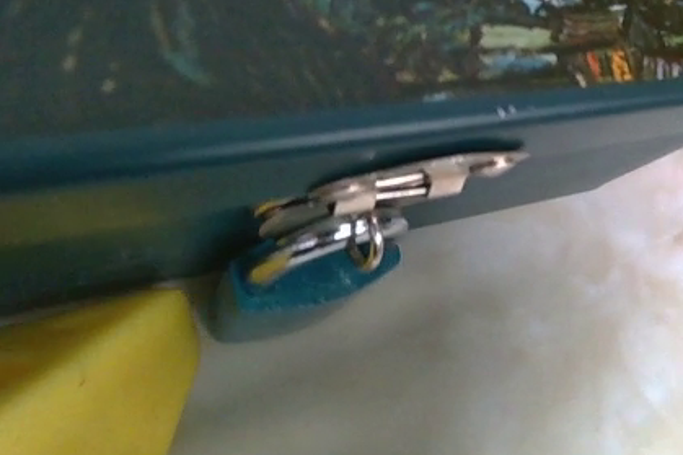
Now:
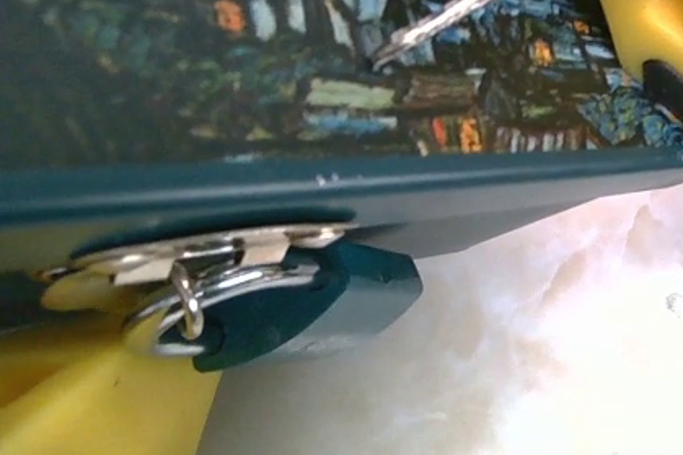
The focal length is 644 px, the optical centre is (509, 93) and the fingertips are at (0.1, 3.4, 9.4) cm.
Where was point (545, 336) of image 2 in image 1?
[674, 277]
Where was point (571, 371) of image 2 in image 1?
out of view
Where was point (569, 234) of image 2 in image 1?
out of view
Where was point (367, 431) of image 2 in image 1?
[504, 331]
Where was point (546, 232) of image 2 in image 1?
[678, 180]
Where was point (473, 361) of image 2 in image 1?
[603, 287]
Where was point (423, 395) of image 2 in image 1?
[556, 309]
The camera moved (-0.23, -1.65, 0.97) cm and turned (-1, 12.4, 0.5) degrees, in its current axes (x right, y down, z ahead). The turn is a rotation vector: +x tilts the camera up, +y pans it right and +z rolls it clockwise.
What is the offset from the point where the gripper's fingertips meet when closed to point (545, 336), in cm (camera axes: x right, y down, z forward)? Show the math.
Match in image 1: (674, 277)
Lens distortion: small
With the camera's turn undone = (674, 277) rotated by (1, -12.4, -0.5) degrees = (532, 259)
Parallax in y = 259 − 336 = -77 px
Pixels from centre = 259 − 93 = 166 px
Depth = (focal length × move down − pixels from centre × move ahead) ÷ parallax = (644 × (-1.65) − 166 × 0.97) ÷ (-77) = (-1062.6 − 161.02) ÷ (-77) = -1223.62 ÷ (-77) = 15.9 cm
Right of the camera = (x − centre x) × depth ÷ focal length = (545 − 509) × 15.9 ÷ 644 = 0.9 cm
Down from the camera = (y − centre y) × depth ÷ focal length = (336 − 93) × 15.9 ÷ 644 = 6.0 cm
From the fingertips = (right, down, depth) − fingertips = (0.9, 6.0, 15.9) − (0.1, 3.4, 9.4) = (0.8, 2.6, 6.5) cm
Between the fingers? no
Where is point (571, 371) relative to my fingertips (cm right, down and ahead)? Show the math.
Match in image 1: out of view, so can't triangulate
Depth by eye ≈ 15.6 cm
Right of the camera = (x − centre x) × depth ÷ focal length = (571 − 509) × 15.6 ÷ 644 = 1.5 cm
Down from the camera = (y − centre y) × depth ÷ focal length = (371 − 93) × 15.6 ÷ 644 = 6.7 cm
From the fingertips = (right, down, depth) − fingertips = (1.5, 6.7, 15.6) − (0.1, 3.4, 9.4) = (1.4, 3.3, 6.2) cm
Between the fingers? no
